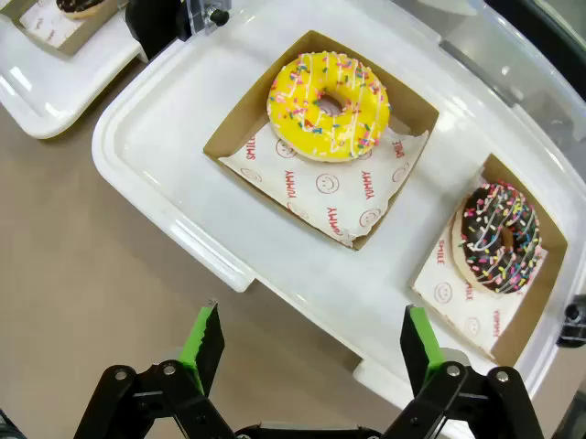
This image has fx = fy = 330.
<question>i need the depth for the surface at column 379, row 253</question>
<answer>25.1 cm</answer>
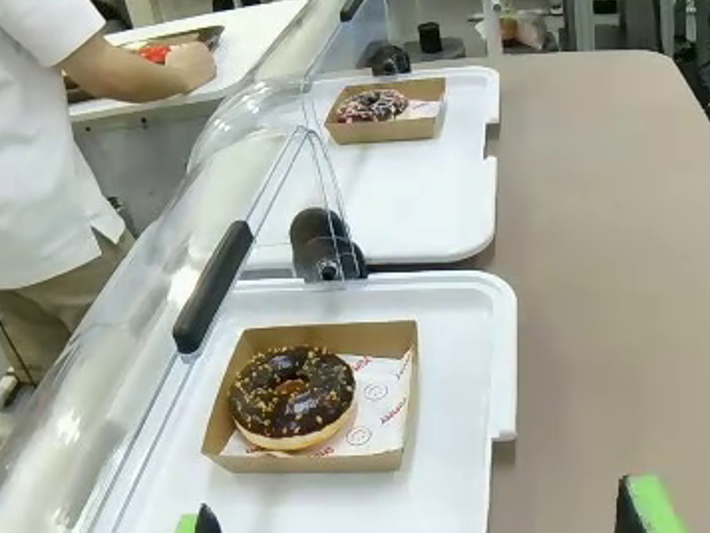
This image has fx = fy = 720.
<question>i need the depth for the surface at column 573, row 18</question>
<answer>229.0 cm</answer>
